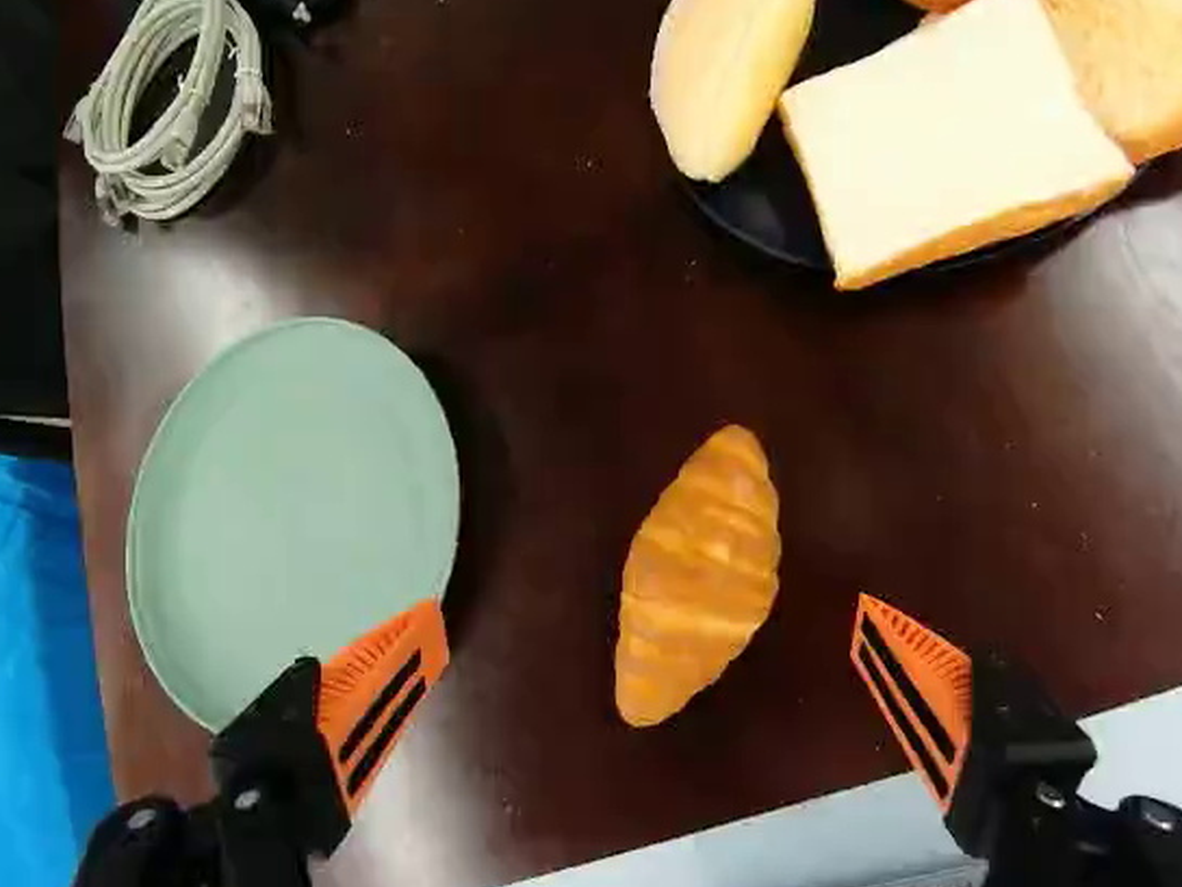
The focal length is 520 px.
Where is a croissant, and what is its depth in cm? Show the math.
Location: (701, 575)
Opposite edges: (686, 702), (716, 433)
Size in pixels = √((716 - 686)² + (702 - 433)²) = 271 px
True size ≈ 12.2 cm
Distance from the camera = focal length · true size / size in pixels = 520 · 12.2 / 271 = 23.4 cm
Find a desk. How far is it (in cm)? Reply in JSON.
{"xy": [582, 799], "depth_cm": 26.1}
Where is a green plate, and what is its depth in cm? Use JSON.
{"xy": [298, 521], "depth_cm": 32.2}
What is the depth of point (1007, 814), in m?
0.102
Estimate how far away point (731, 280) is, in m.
0.276
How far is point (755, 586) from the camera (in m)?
0.220
